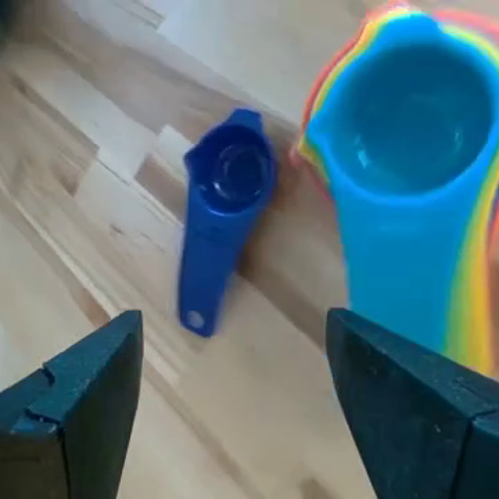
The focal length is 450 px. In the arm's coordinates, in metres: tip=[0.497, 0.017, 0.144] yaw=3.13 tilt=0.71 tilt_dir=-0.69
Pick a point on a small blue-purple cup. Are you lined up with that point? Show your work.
Small blue-purple cup: at (222, 208)
Spot straight below the gripper: (376, 302)
Gap right in the image: about -0.078 m
Gap up in the image: about 0.052 m
Image right, in the arm's axes = (cos(yaw), sin(yaw)) = (cos(3.13), sin(3.13)) = (-1.000, 0.012)
Image up, in the arm's axes = (-sin(yaw), cos(yaw)) = (-0.012, -1.000)
Move = gap right * image right + gap up * image up = -0.078 * (-1.000, 0.012) + 0.052 * (-0.012, -1.000) = (0.077, -0.053) m
New position = tip + move = (0.497, 0.017) + (0.077, -0.053) = (0.574, -0.036) m
Distance to move = sqrt(0.077^2 + (-0.053)^2) = 0.093 m
Lined up (within 0.02 m)? 0.093 >= 0.02, so no
